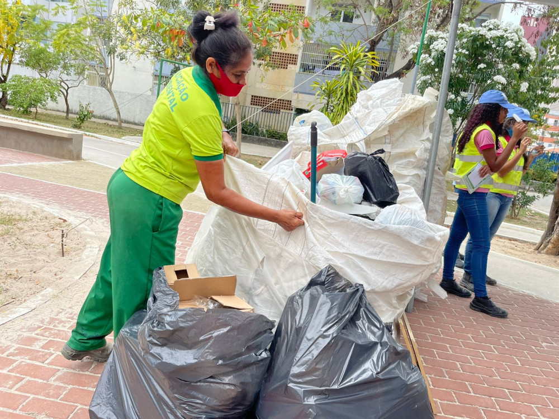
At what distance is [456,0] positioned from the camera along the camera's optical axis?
149 inches

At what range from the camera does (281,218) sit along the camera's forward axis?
2.22 m

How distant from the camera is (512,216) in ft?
38.8

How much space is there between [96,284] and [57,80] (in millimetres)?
18951

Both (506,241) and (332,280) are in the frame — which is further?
(506,241)

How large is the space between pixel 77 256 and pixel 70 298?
2.96 feet

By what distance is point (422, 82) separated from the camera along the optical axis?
8.58m

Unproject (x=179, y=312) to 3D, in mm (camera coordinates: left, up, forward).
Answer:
(359, -371, 1768)

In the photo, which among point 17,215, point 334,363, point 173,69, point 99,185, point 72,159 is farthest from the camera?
point 173,69

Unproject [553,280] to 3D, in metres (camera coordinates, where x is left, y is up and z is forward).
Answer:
(-3.32, -0.86, 5.96)

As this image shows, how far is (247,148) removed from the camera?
60.3 feet

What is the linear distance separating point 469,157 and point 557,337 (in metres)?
1.68

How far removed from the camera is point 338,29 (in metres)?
21.4

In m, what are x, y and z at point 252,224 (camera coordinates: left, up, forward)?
(0.13, -0.07, 2.43)

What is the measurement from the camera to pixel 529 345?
3.86 m

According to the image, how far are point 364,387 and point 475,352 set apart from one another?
2.23 m

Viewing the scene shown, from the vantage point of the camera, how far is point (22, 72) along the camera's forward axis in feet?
83.4

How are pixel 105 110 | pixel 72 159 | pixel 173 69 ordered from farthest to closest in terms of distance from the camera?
pixel 105 110 → pixel 173 69 → pixel 72 159

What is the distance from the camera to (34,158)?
8.89 metres

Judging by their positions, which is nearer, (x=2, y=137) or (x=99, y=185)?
(x=99, y=185)

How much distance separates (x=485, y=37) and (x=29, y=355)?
8.31 metres

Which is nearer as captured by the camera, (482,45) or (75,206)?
(75,206)

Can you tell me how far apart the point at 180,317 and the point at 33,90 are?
17381 millimetres
